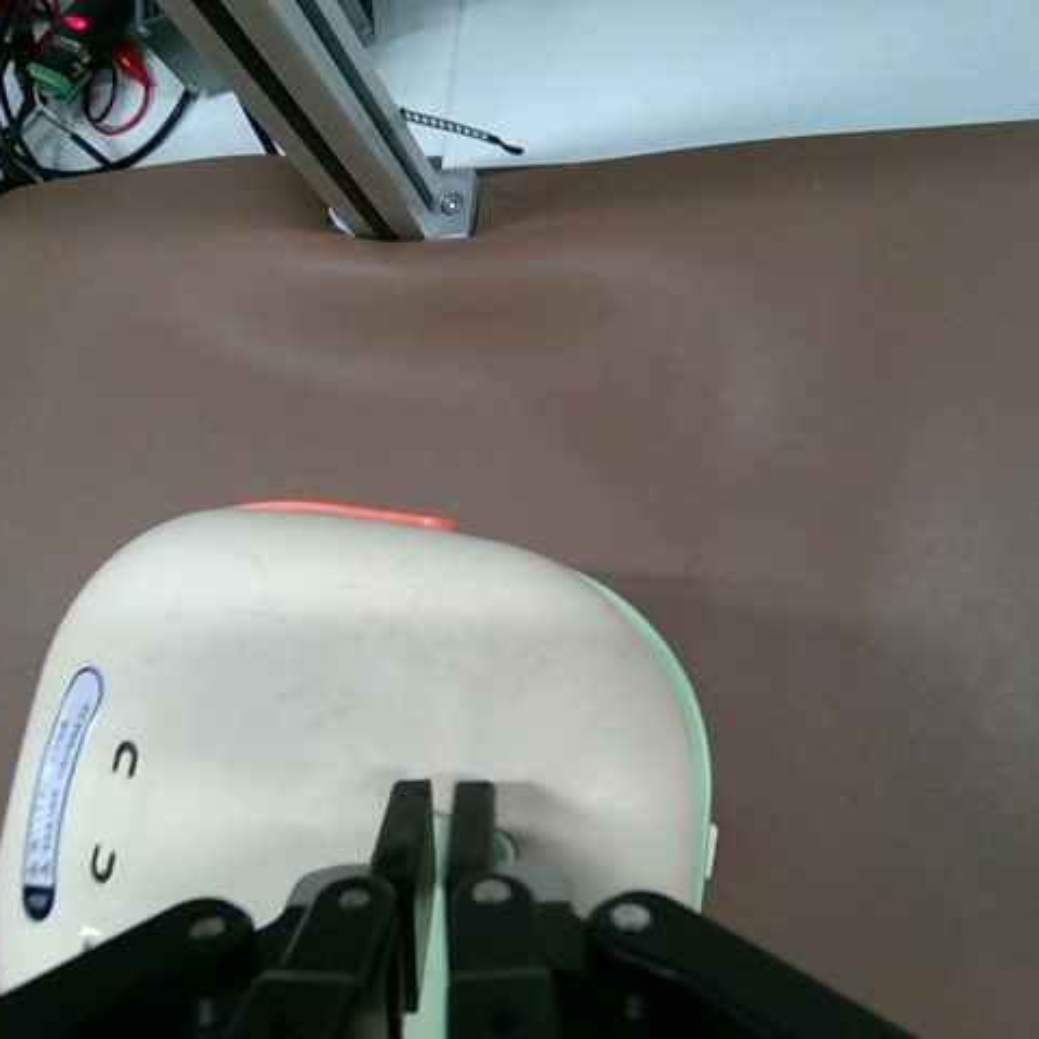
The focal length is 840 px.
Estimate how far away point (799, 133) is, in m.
0.401
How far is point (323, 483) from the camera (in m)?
0.428
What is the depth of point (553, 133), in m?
0.435
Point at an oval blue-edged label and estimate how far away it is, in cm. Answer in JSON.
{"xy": [83, 702], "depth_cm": 18.7}
